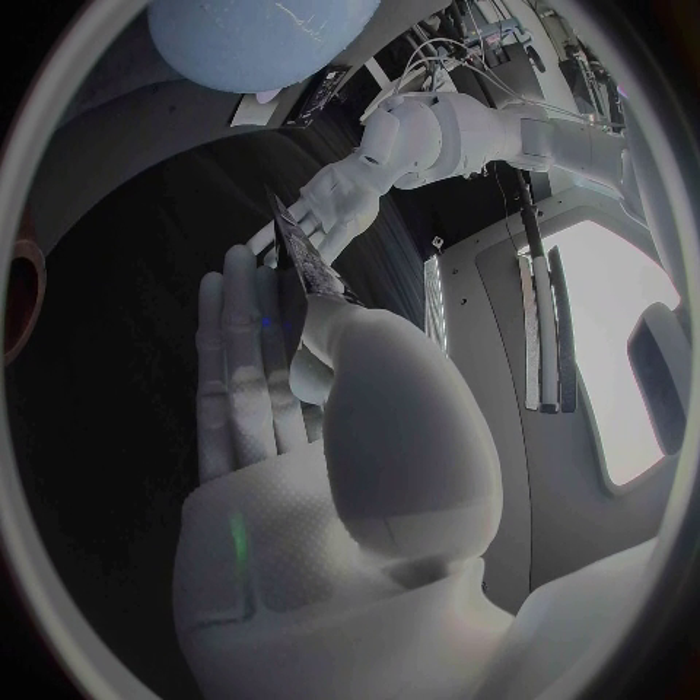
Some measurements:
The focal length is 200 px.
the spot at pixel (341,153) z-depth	1295 mm
